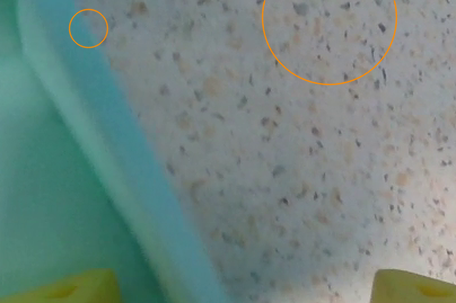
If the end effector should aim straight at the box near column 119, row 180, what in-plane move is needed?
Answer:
Left by 3cm, then up by 2cm
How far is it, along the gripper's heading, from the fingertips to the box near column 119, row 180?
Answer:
1cm
